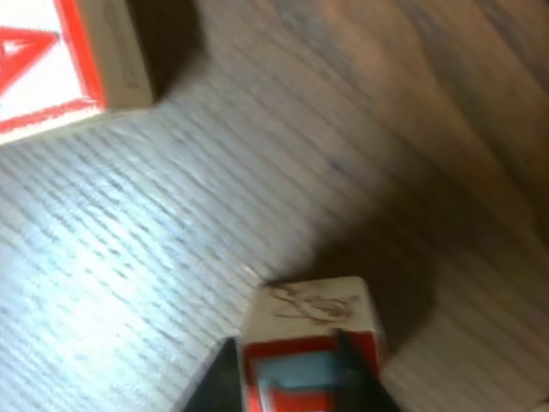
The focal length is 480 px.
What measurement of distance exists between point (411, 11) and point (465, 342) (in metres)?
0.085

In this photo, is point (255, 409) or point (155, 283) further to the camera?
point (155, 283)

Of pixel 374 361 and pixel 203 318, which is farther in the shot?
pixel 203 318

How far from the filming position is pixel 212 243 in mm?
126

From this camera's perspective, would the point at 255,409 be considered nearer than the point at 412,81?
Yes

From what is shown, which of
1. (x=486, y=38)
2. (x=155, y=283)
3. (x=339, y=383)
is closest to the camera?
(x=339, y=383)

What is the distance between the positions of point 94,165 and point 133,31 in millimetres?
36

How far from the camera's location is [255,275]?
0.417 feet

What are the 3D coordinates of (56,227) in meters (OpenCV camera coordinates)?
(-0.059, 0.006, 0.129)

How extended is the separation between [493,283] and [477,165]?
0.031 metres

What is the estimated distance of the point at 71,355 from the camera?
0.449 ft

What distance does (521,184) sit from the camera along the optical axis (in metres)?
0.117

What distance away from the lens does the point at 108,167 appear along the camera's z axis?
12.4cm

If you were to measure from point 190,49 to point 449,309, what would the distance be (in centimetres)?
9.4

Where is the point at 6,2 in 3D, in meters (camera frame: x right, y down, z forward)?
(-0.050, -0.038, 0.087)

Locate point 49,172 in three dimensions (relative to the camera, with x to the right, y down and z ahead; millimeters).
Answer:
(-60, -9, 126)

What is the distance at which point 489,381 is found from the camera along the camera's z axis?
5.05 inches

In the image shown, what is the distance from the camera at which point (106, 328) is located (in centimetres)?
13.4

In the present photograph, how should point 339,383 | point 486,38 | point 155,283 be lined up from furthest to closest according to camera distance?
point 155,283 → point 486,38 → point 339,383

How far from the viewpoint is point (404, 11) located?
4.34 inches

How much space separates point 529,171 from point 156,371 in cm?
11.2

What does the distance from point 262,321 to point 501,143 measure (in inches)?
2.79

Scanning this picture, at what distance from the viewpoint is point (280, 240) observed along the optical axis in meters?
0.125
